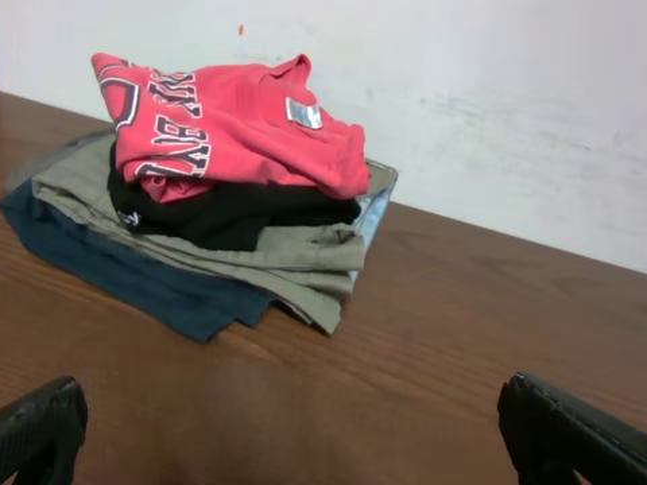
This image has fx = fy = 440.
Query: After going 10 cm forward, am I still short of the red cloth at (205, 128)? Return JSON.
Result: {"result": true}
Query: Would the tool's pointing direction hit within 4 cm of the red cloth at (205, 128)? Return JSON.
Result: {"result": false}
